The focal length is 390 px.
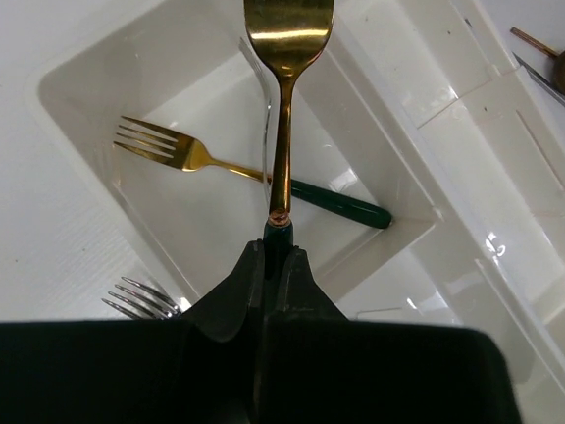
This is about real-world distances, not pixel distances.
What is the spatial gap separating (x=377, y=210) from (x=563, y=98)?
0.187 metres

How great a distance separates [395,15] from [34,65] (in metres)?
0.251

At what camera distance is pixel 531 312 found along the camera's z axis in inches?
8.52

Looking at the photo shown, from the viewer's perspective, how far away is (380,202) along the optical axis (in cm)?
27.2

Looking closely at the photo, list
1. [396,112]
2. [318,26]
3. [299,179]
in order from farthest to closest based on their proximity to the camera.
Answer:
[299,179] → [396,112] → [318,26]

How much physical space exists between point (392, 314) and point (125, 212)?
7.97 inches

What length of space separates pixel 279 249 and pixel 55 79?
5.25 inches

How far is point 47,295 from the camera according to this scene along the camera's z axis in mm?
257

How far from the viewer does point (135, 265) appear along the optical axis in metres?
0.263

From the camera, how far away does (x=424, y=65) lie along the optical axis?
284 millimetres

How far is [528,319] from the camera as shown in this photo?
21.7 cm

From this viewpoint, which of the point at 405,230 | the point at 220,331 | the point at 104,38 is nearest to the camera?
the point at 220,331

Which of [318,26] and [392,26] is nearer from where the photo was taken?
[318,26]

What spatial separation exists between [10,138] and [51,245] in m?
0.074

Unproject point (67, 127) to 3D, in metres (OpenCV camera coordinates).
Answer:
(-0.105, -0.042, 0.190)

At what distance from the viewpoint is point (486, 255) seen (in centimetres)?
21.5

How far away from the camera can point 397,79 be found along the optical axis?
28.1cm

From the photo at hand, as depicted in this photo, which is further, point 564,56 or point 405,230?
point 564,56

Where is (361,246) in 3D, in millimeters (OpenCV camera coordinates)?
(57, 25, 276)

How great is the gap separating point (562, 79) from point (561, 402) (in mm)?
232

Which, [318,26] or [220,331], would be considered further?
[318,26]

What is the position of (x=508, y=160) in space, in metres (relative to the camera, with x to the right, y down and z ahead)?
(0.174, -0.040, 0.290)

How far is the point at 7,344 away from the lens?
1.32 inches
